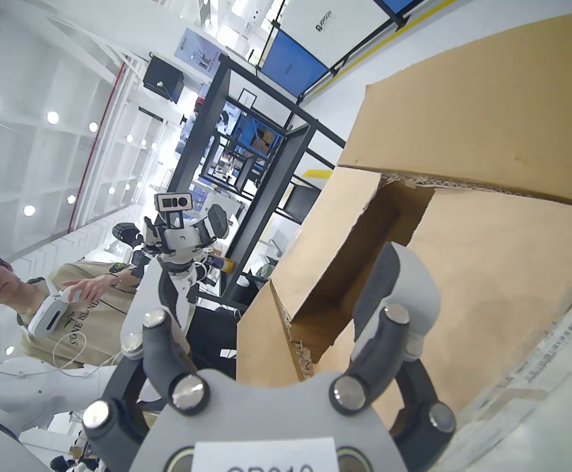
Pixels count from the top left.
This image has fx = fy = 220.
Give me the range from the camera to the spot at pixel x=431, y=33.
Answer:
Roughly 148.8 centimetres.
Pick the farther one: the spot at pixel x=394, y=294 or the spot at pixel x=65, y=298.
Answer:
The spot at pixel x=65, y=298.
depth check: the spot at pixel x=121, y=396 beyond the spot at pixel x=409, y=107?
Answer:
No.
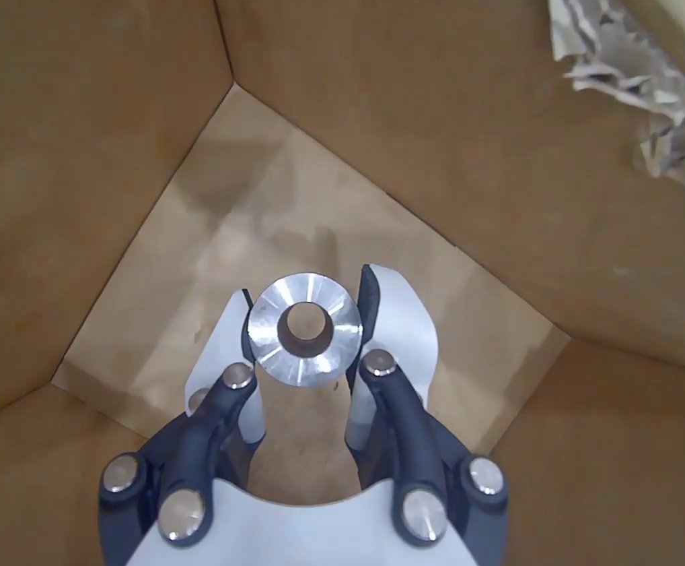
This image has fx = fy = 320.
Give me the range from the camera to the spot at pixel x=40, y=435.
Answer:
Roughly 15.3 centimetres.
Pick the farther one: the spot at pixel x=320, y=422 or the spot at pixel x=647, y=494.
Answer:
The spot at pixel x=320, y=422.
depth check: the spot at pixel x=358, y=197 beyond the spot at pixel x=332, y=102?
Answer:
Yes.
